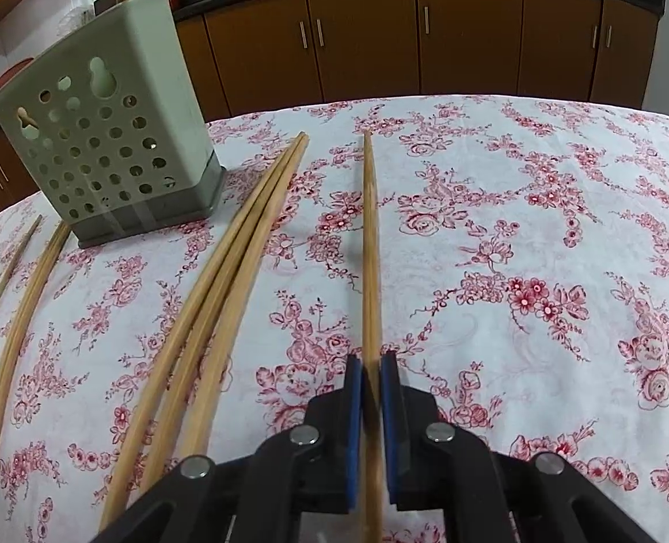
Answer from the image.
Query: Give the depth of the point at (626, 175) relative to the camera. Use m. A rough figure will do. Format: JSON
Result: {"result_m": 0.19}
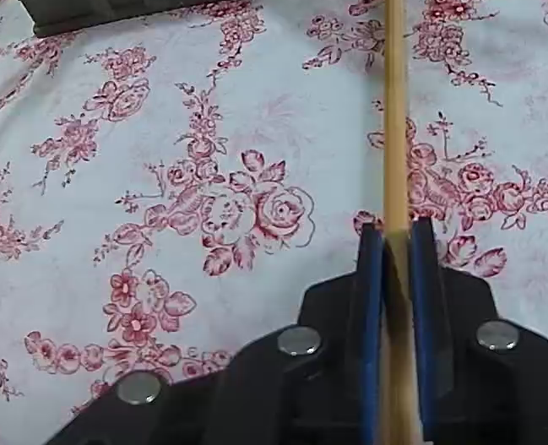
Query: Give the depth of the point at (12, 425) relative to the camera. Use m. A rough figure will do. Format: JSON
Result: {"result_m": 0.14}
